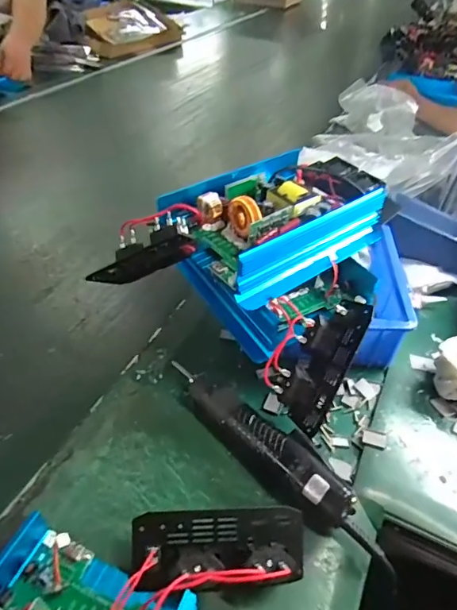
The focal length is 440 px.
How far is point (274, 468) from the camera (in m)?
0.422
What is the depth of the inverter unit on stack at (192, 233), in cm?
50.8
